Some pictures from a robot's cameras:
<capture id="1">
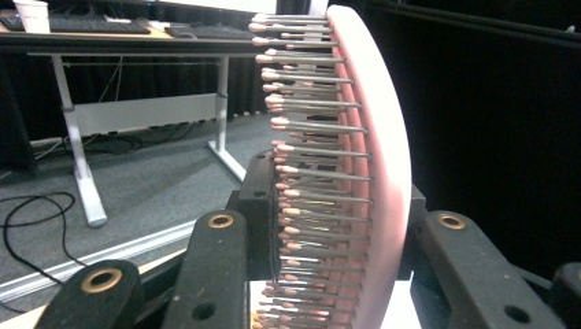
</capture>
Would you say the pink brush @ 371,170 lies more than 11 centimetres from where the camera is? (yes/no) no
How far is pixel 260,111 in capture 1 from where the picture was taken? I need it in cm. 254.5 centimetres
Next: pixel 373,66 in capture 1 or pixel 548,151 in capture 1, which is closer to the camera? pixel 373,66 in capture 1
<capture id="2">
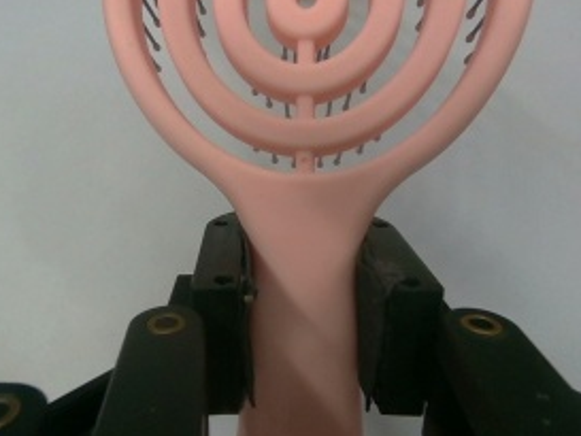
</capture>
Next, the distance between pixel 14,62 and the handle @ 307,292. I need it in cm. 20.8 centimetres
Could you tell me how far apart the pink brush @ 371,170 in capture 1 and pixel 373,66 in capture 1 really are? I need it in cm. 2.7 centimetres
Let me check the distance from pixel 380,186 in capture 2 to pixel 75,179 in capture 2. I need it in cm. 15.1 centimetres
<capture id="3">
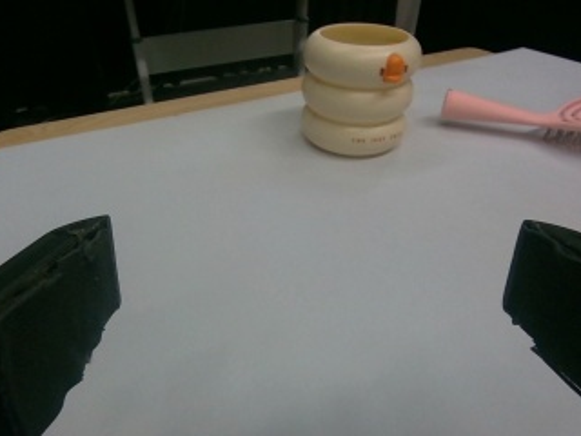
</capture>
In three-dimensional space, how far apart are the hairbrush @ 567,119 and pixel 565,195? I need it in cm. 10.4 centimetres
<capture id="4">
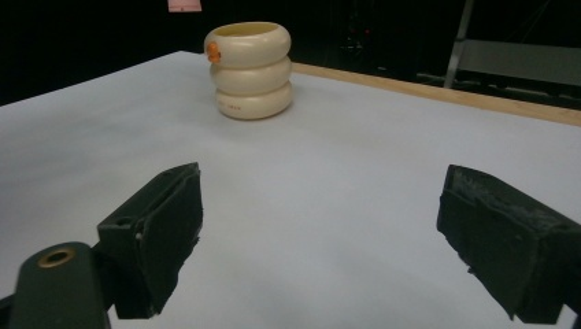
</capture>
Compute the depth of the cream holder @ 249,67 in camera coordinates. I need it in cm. 33.4 centimetres
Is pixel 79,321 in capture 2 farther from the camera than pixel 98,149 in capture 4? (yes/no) no
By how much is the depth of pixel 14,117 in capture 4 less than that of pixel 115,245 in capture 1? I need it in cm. 77.6 centimetres
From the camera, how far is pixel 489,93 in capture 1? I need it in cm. 100.2 centimetres
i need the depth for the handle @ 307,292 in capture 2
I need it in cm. 7.4 centimetres
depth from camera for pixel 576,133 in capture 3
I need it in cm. 41.1 centimetres
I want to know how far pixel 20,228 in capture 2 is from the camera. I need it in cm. 17.3 centimetres
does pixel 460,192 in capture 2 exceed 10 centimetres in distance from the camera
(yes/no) yes
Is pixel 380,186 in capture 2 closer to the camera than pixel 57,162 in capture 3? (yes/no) yes
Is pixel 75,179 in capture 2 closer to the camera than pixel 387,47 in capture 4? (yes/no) yes
